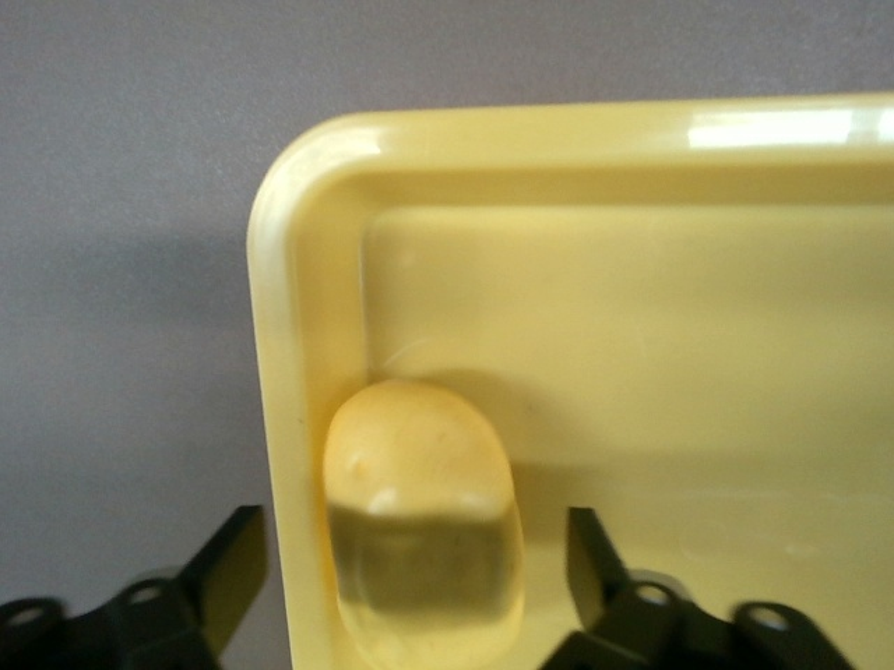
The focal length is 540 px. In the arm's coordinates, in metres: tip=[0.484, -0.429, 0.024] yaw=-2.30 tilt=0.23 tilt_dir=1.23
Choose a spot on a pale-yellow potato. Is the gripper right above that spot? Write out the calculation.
Pale-yellow potato: pixel (419, 531)
Going straight down, the gripper lands at: (417, 545)
Error right in the picture ≈ 0.003 m
Error up in the picture ≈ 0.009 m
Picture right, in the arm's axes = (cos(yaw), sin(yaw)) = (cos(-2.30), sin(-2.30)) = (-0.666, -0.746)
Picture up, in the arm's axes = (-sin(yaw), cos(yaw)) = (0.746, -0.666)
Move = error right × picture right + error up × picture up = 0.003 × (-0.666, -0.746) + 0.009 × (0.746, -0.666) = (0.005, -0.008) m
Goal = tip + move = (0.484, -0.429) + (0.005, -0.008) = (0.489, -0.437) m
Distance to move = √(0.005² + (-0.008)²) = 0.009 m
Lined up (within 0.02 m)? 0.009 < 0.02, so yes
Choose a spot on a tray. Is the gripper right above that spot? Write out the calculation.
Tray: pixel (629, 335)
Going straight down, the gripper lands at: (417, 545)
Error right in the picture ≈ 0.062 m
Error up in the picture ≈ 0.061 m
Picture right, in the arm's axes = (cos(yaw), sin(yaw)) = (cos(-2.30), sin(-2.30)) = (-0.666, -0.746)
Picture up, in the arm's axes = (-sin(yaw), cos(yaw)) = (0.746, -0.666)
Move = error right × picture right + error up × picture up = 0.062 × (-0.666, -0.746) + 0.061 × (0.746, -0.666) = (0.004, -0.087) m
Goal = tip + move = (0.484, -0.429) + (0.004, -0.087) = (0.488, -0.516) m
Distance to move = √(0.004² + (-0.087)²) = 0.087 m
Lined up (within 0.02 m)? 0.087 ≥ 0.02, so no
